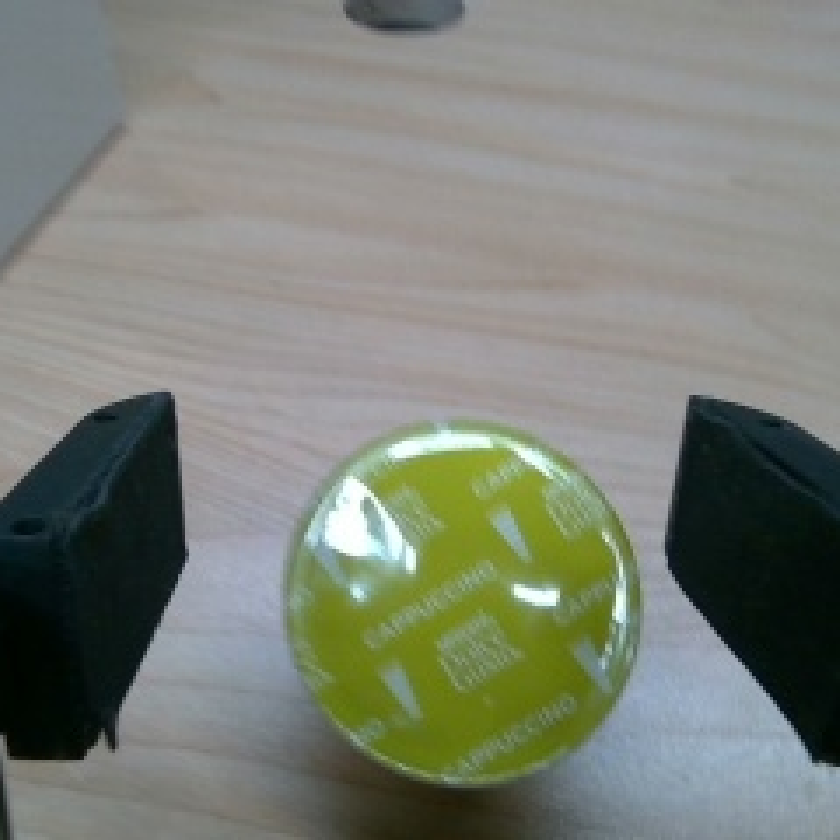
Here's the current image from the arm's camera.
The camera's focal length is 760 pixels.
I'm curious how wide the yellow-green Dolce Gusto cappuccino capsule is.

About 5.0 cm

What's the camera's distance to the yellow-green Dolce Gusto cappuccino capsule?

About 10.6 cm

